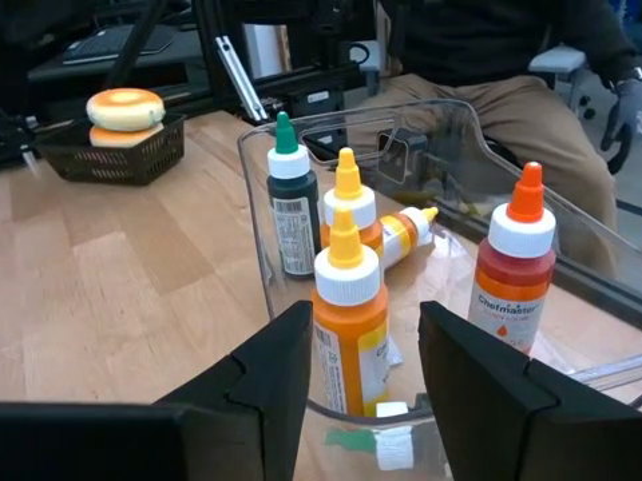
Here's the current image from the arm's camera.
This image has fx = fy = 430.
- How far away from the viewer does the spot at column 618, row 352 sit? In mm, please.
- 254 mm.
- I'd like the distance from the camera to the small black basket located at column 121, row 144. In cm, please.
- 49.7 cm or so.
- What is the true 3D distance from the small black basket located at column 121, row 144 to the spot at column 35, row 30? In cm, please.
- About 13.9 cm apart.
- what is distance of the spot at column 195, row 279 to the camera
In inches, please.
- Looks like 13.8 in.
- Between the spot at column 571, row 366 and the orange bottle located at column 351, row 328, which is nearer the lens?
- Should be the orange bottle located at column 351, row 328.
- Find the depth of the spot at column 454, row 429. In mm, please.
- That's 82 mm.
